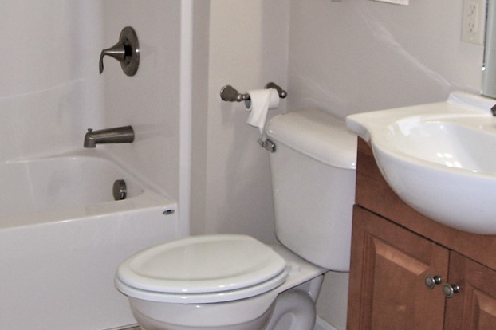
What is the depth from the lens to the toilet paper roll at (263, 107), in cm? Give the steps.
Edges: (262, 88), (262, 131)
True size across the view ≈ 13.0 cm
Apparent size = 131 - 88 = 43 px
Focal length ≈ 850 px
Depth = focal length * true size / apparent size = 850 * 13.0 / 43 = 257.0 cm
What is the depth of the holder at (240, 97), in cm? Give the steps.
Edges: (219, 96), (286, 91)
True size across the view ≈ 20.4 cm
Apparent size = sqrt((286 - 219)^2 + (96 - 91)^2) = 67 px
Depth = focal length * true size / apparent size = 850 * 20.4 / 67 = 258.8 cm
